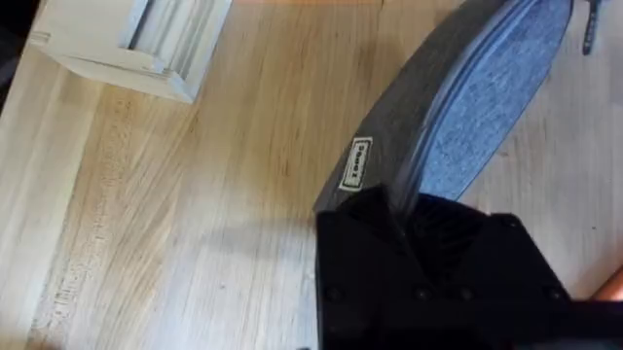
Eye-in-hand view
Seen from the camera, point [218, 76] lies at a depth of 31 centimeters.
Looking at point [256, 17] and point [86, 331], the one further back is point [256, 17].
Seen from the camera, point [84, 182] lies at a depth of 30 centimeters.
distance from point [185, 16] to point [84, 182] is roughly 16 centimeters
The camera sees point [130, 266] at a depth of 28 centimeters.
